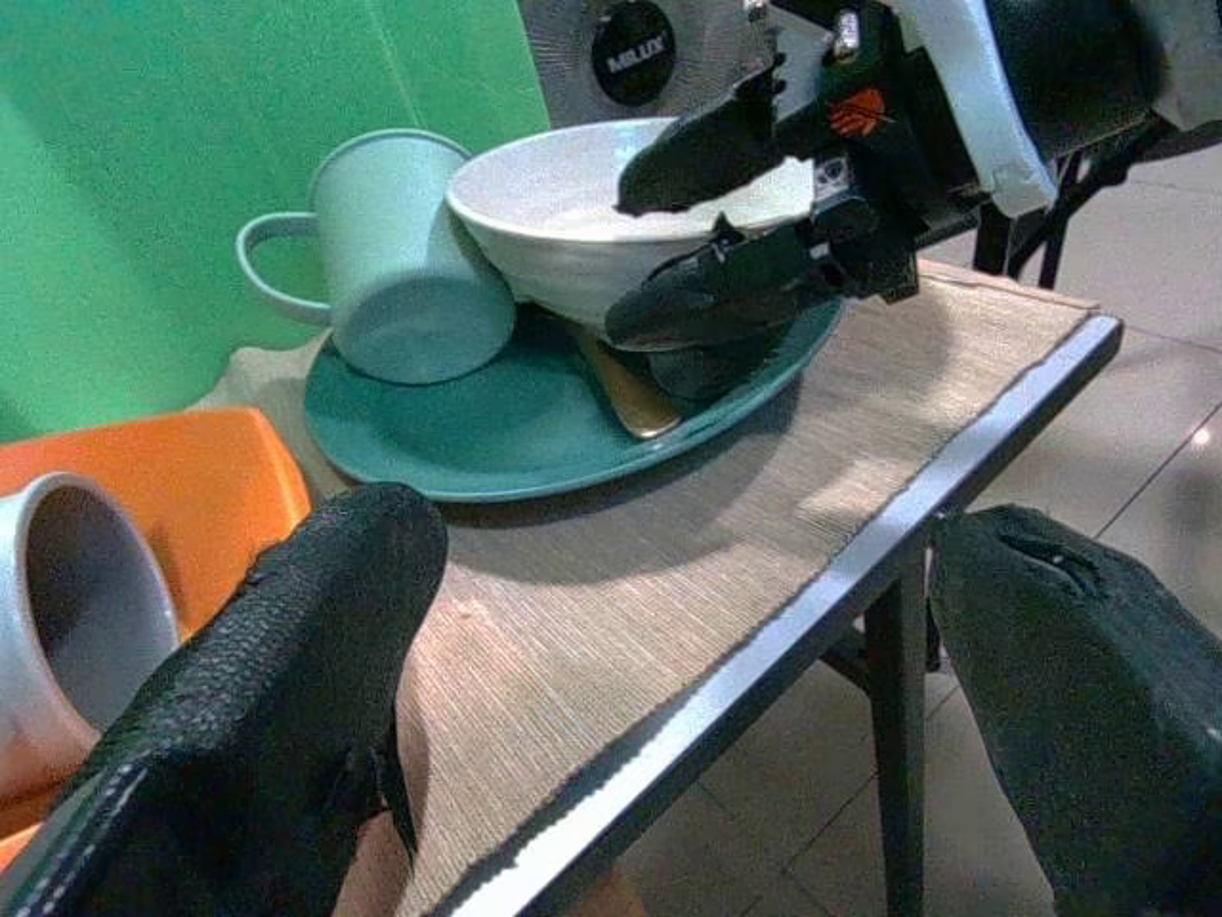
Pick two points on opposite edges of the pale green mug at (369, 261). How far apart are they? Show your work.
True span ≈ 9.5 cm
Edges: (335, 152), (407, 383)
Span in the image = √((407 − 335)² + (383 − 152)²) = 242 px
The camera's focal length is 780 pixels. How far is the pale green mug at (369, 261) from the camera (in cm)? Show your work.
Depth = focal length × true span ÷ span in the image = 780 × 9.5 ÷ 242 = 30.6 cm
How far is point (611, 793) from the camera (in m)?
0.191
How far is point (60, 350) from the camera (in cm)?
34.5
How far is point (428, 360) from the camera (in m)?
0.316
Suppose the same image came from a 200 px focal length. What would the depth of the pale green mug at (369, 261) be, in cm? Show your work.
Depth = focal length × true span ÷ span in the image = 200 × 9.5 ÷ 242 = 7.9 cm
